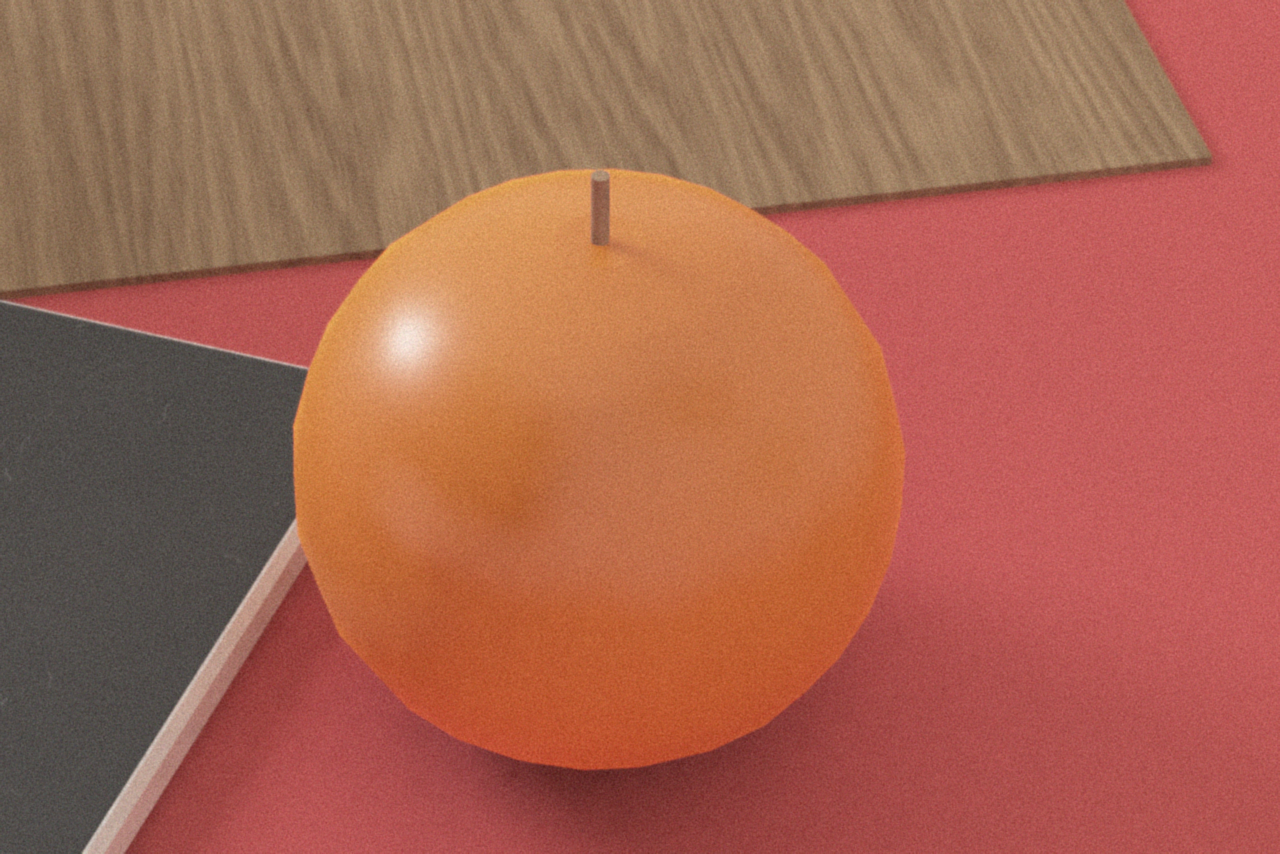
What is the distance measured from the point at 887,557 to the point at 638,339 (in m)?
0.051

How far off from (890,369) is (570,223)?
0.371 ft

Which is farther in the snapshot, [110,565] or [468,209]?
[110,565]

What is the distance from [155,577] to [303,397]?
0.048m

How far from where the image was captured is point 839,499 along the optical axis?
0.494 m

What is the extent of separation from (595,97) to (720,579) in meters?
0.187

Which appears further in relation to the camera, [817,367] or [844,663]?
[844,663]

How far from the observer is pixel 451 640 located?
1.613 ft

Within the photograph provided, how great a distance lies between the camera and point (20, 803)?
0.512 metres

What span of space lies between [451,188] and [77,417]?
8.8cm

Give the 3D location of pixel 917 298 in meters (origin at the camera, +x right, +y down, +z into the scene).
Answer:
(0.044, -0.021, 0.615)

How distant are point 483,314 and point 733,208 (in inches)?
1.66

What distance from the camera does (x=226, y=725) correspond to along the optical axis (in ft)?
1.758

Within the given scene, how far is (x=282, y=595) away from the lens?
554 mm

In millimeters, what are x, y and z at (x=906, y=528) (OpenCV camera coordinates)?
(39, 15, 571)

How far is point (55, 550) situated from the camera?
552 millimetres

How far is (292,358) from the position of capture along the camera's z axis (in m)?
0.601

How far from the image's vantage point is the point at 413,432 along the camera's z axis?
48.7 centimetres

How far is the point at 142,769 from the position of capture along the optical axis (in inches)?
20.37

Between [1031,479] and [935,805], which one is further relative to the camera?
[1031,479]

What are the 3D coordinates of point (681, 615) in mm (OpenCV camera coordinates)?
(5, 24, 486)
